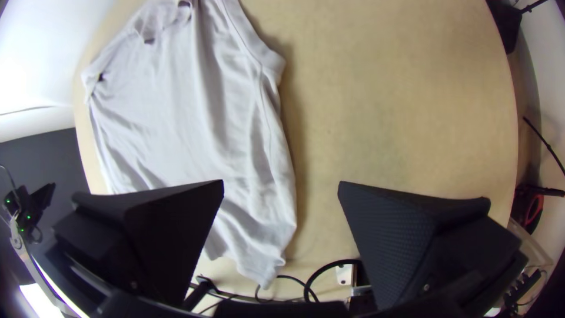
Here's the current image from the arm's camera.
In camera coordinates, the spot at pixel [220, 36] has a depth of 24 centimeters.
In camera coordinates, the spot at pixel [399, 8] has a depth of 17 centimeters.
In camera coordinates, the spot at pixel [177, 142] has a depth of 29 centimeters.
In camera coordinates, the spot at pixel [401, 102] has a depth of 19 centimeters.
